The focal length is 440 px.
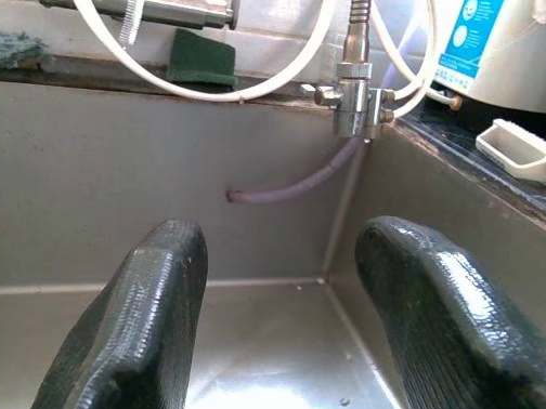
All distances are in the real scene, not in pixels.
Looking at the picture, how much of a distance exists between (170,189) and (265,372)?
0.643 ft

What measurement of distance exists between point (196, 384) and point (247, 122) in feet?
0.79

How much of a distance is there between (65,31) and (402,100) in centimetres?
29.1

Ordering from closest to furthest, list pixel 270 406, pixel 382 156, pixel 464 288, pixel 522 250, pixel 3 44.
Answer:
1. pixel 464 288
2. pixel 522 250
3. pixel 3 44
4. pixel 270 406
5. pixel 382 156

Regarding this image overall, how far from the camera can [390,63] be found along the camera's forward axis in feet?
1.39

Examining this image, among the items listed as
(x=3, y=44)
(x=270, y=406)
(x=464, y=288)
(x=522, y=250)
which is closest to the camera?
(x=464, y=288)

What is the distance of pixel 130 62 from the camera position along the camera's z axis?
33.2cm

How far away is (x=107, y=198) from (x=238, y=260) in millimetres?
159

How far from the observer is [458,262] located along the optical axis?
0.236ft

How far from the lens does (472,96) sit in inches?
15.68

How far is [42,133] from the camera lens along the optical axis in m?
0.35

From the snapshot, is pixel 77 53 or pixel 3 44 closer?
pixel 3 44

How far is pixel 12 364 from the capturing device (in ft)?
1.15

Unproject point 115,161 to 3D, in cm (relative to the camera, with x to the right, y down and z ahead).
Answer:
(-14.3, -3.9, 38.2)

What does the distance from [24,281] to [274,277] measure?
0.27m

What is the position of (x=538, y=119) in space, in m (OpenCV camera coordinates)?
(0.240, -0.077, 0.396)

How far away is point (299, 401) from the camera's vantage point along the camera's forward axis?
0.38 meters

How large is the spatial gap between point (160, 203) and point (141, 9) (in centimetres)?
17.7

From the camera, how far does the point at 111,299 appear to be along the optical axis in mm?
64

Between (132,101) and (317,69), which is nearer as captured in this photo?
(132,101)

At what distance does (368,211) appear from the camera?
440 millimetres

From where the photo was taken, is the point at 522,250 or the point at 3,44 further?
the point at 3,44

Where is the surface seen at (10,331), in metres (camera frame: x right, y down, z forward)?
(-0.240, 0.116, 0.377)
